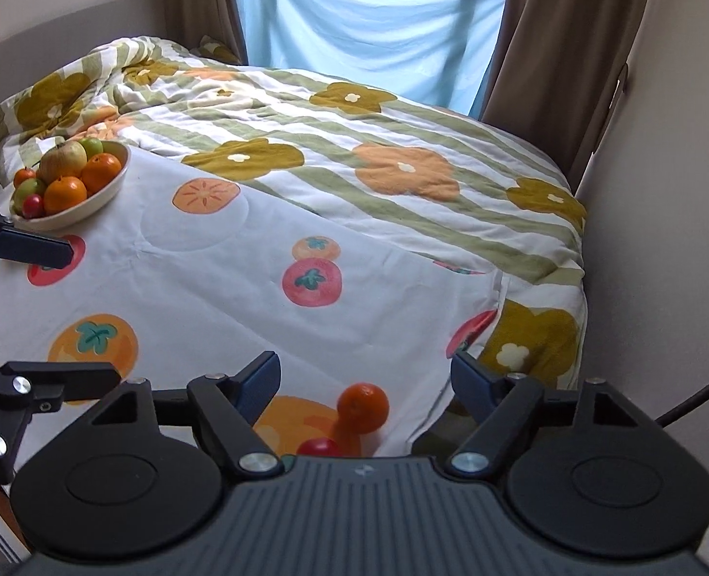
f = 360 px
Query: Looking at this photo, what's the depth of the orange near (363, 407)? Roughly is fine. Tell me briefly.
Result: Around 24 centimeters.
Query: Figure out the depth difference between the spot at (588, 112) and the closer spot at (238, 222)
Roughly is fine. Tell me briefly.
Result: Roughly 65 centimeters.
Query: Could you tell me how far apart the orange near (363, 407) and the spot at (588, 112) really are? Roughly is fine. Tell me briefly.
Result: 140 centimeters
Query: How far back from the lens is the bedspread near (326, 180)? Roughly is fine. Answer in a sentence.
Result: Its depth is about 78 centimeters.
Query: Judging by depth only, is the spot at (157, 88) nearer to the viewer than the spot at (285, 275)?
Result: No.
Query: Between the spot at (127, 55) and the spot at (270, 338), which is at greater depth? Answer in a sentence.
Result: I'd go with the spot at (127, 55).
